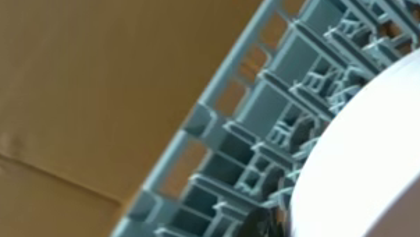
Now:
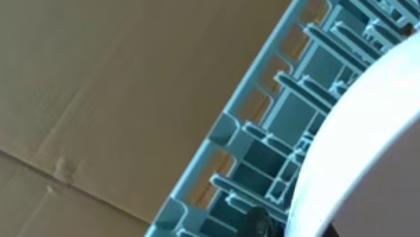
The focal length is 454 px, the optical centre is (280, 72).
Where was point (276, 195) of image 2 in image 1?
[249, 184]
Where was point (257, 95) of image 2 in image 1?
[235, 87]
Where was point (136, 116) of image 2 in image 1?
[92, 89]
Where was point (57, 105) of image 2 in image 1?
[2, 77]
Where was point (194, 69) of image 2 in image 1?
[154, 39]
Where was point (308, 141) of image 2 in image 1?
[282, 131]
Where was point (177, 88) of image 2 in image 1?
[136, 60]
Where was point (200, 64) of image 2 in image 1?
[161, 35]
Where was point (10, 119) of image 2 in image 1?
out of view
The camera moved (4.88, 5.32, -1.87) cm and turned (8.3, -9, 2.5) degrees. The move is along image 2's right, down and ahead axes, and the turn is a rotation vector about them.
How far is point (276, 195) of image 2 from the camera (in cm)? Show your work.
Match in image 1: (249, 184)
Lens distortion: small
Corrected for the turn = (249, 184) rotated by (-8.3, 9, -2.5) degrees = (327, 257)
Parallax in y = 257 − 195 = 62 px
Pixels from centre = 257 − 72 = 185 px
Depth = (focal length × move down − pixels from centre × move ahead) ÷ parallax = (454 × 5.32 − 185 × (-1.87)) ÷ 62 = (2415.28 − (-345.95)) ÷ 62 = 2761.23 ÷ 62 = 44.5 cm
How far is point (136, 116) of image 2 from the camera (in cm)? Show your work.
Match in image 1: (92, 89)
Lens distortion: small
Corrected for the turn = (92, 89) rotated by (-8.3, 9, -2.5) degrees = (171, 160)
Parallax in y = 160 − 116 = 44 px
Pixels from centre = 160 − 72 = 88 px
Depth = (focal length × move down − pixels from centre × move ahead) ÷ parallax = (454 × 5.32 − 88 × (-1.87)) ÷ 44 = (2415.28 − (-164.56)) ÷ 44 = 2579.84 ÷ 44 = 58.6 cm
